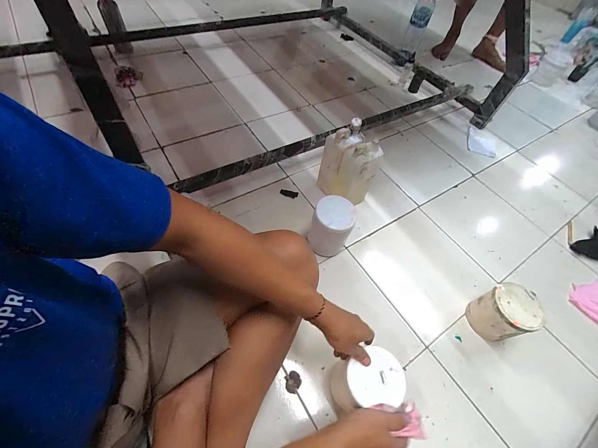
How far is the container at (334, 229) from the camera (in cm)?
68.5
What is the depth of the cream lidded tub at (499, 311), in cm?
63.1
